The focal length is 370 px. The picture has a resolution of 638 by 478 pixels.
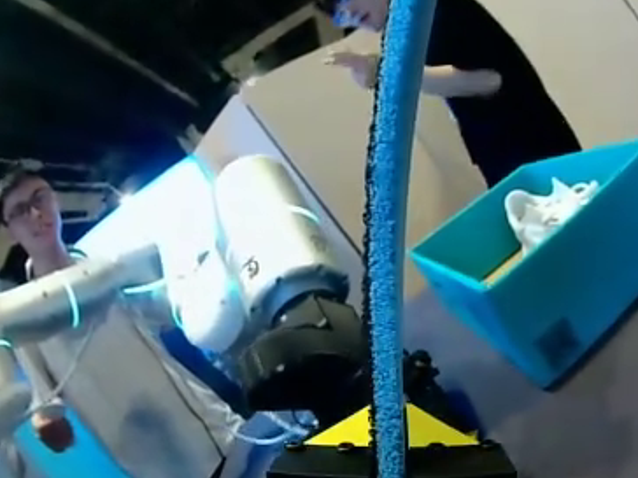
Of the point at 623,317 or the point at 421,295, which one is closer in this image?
the point at 623,317

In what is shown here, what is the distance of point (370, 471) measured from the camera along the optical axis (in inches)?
2.78

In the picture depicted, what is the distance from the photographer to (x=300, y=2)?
476.5 cm

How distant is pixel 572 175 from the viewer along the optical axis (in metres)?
0.48

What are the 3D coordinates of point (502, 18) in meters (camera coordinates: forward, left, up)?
(1.711, -0.995, 1.354)

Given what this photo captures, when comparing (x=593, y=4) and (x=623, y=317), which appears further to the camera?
(x=593, y=4)

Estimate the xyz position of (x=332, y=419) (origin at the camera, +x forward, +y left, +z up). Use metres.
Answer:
(0.255, -0.006, -0.135)

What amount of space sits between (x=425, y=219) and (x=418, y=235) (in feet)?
0.32

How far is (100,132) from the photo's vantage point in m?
4.92

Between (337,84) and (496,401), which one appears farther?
(337,84)

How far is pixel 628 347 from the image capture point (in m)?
0.26

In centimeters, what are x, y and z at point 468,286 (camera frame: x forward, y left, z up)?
(34.3, -14.8, -4.6)

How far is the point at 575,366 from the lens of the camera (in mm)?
301

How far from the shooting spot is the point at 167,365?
884 millimetres

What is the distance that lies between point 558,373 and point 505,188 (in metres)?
0.43

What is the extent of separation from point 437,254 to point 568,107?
5.904 ft

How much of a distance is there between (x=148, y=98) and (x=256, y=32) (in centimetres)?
191.8

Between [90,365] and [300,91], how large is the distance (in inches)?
63.56

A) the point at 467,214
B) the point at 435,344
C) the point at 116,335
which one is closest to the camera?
the point at 435,344

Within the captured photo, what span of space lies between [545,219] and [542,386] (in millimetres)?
242

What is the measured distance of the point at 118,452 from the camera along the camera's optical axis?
733 millimetres

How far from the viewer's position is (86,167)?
526.1 centimetres

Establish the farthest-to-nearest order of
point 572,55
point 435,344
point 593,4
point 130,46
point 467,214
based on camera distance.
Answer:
1. point 130,46
2. point 572,55
3. point 593,4
4. point 467,214
5. point 435,344
